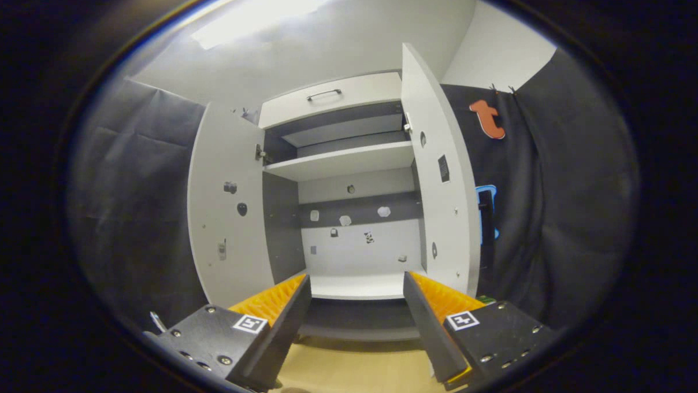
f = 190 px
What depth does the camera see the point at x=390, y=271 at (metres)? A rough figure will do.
I'd estimate 0.67 metres.
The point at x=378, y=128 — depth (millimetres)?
Depth: 701 millimetres.
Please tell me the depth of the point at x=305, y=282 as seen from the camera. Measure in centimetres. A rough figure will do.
The depth is 14 centimetres.
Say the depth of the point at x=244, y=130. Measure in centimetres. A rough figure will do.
46 centimetres from the camera.
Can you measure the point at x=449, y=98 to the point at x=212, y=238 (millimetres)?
1199 millimetres
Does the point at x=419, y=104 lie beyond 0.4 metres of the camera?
No.
